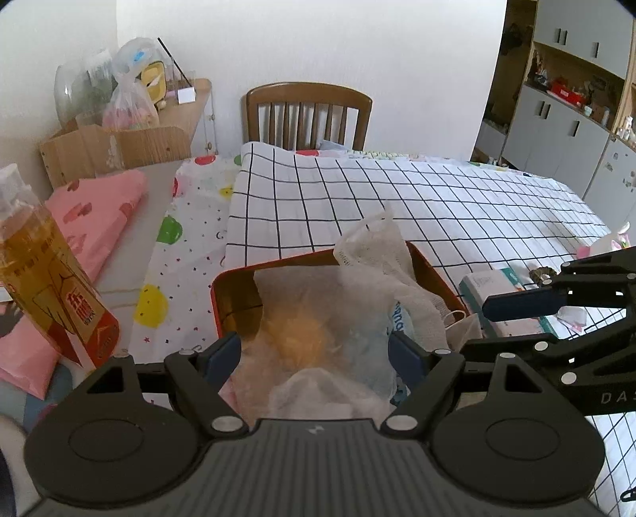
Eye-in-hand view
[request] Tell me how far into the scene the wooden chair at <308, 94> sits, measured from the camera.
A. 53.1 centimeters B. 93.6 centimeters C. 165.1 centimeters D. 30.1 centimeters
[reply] B
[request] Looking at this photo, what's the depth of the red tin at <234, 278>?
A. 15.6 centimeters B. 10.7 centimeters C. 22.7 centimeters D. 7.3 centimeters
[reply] C
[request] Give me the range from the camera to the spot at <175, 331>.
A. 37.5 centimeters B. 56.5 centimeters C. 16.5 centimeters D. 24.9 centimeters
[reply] D
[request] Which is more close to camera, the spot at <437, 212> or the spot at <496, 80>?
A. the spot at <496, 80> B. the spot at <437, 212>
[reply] B
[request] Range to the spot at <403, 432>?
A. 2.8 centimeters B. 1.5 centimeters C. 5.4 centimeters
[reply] C
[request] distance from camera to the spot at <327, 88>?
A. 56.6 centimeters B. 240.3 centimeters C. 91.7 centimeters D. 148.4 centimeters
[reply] C
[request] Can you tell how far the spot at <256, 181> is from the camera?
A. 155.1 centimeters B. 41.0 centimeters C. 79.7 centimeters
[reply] B
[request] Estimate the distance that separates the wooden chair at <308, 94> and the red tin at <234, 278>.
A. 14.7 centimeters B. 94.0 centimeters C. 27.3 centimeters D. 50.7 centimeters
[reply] B
